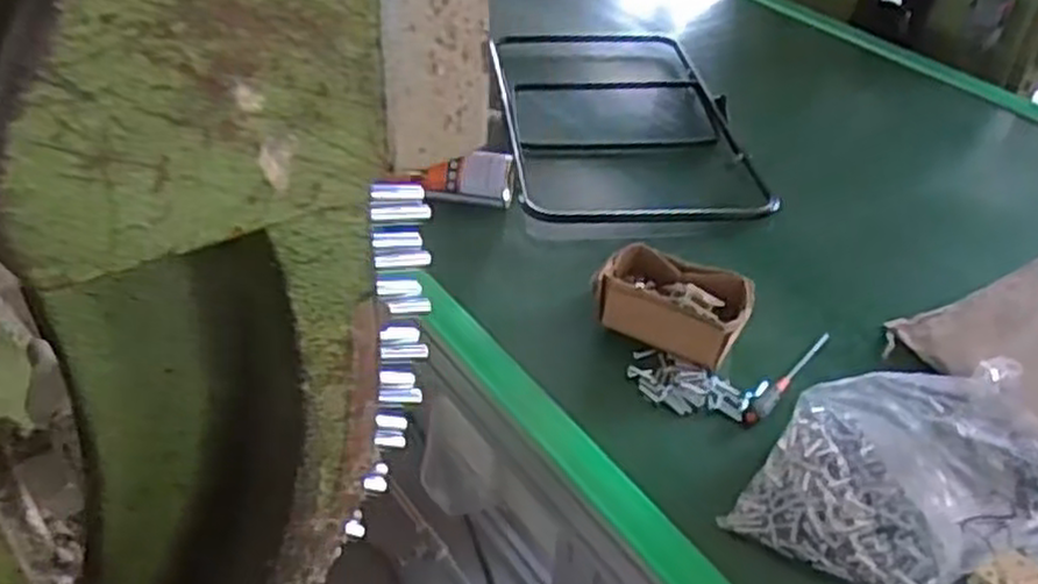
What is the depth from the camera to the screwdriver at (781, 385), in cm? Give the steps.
Edges: (742, 423), (829, 337)
Real span across the line of sight ≈ 12.3 cm
Span in pixels = √((829 − 742)² + (423 − 337)²) = 122 px
Focal length ≈ 850 px
Distance = focal length × real span ÷ span in pixels = 850 × 12.3 ÷ 122 = 85.7 cm
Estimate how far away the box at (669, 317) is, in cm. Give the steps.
Edges: (595, 273), (745, 326)
Real span across the line of sight ≈ 16.7 cm
Span in pixels = √((745 − 595)² + (326 − 273)²) = 159 px
Distance = focal length × real span ÷ span in pixels = 850 × 16.7 ÷ 159 = 89.3 cm
